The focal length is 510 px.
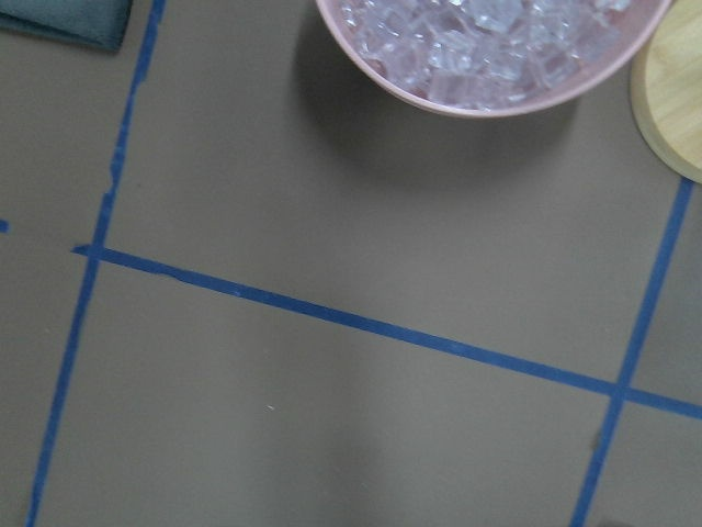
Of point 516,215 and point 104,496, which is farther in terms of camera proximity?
point 104,496

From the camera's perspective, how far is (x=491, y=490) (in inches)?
14.83

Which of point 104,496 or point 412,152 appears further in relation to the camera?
point 104,496

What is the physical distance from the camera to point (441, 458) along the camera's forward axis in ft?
1.239

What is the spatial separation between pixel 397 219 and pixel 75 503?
334 millimetres

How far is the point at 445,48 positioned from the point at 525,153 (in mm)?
100

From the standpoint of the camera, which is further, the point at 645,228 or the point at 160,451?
the point at 160,451

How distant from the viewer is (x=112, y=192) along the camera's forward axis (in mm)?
381

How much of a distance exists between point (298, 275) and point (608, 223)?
0.743ft

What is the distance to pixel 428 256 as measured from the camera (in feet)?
1.216

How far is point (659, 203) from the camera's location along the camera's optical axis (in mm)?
360

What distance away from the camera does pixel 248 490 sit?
1.269ft

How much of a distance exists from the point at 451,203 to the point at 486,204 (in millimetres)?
25

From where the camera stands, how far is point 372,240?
1.222 feet

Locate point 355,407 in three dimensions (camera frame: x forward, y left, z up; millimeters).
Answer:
(379, -3, -109)

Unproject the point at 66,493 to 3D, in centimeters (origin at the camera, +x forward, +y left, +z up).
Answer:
(39.5, 22.4, -18.1)

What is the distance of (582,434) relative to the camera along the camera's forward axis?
371 mm

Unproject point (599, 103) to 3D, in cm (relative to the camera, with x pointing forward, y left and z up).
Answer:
(35.9, -17.5, 11.2)

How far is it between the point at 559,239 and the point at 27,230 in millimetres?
397

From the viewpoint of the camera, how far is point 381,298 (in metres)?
0.374

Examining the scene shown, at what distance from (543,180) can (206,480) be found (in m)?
0.337
